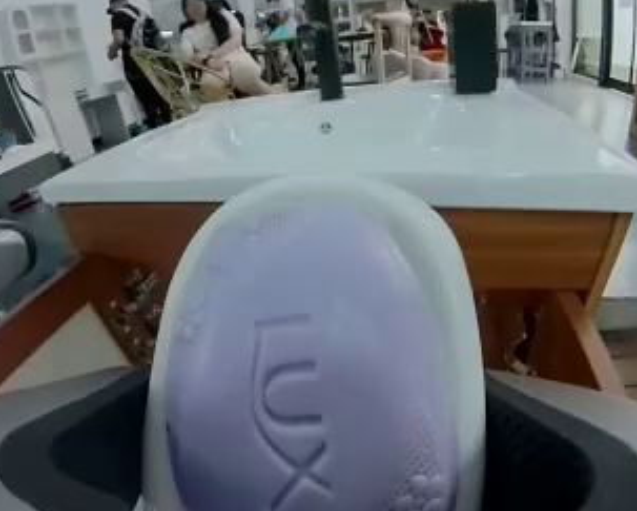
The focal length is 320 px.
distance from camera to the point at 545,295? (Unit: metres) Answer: 0.237m
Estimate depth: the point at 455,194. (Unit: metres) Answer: 0.195m
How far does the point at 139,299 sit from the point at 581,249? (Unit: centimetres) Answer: 54.4cm
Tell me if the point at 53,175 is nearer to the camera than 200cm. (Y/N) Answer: Y
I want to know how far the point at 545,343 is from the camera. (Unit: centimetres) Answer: 24.6cm
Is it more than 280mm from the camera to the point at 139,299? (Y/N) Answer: Y
